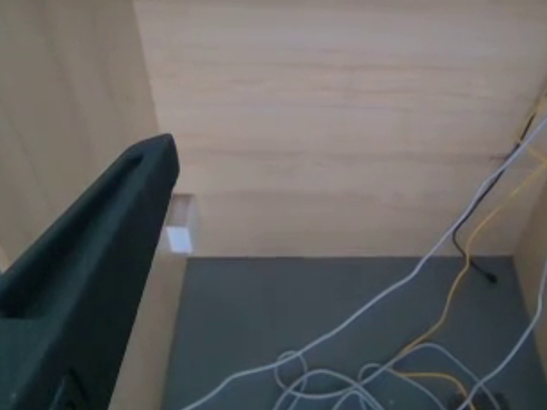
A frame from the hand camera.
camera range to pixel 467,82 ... 98.6 centimetres
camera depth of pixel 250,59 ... 97.0 centimetres
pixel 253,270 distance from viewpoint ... 136.0 centimetres
